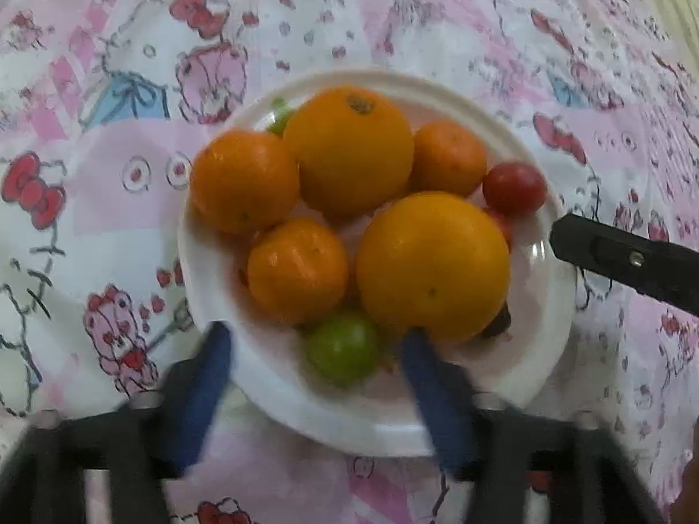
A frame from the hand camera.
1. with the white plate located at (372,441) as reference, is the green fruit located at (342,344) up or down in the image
up
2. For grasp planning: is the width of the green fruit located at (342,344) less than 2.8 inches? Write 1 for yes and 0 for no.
1
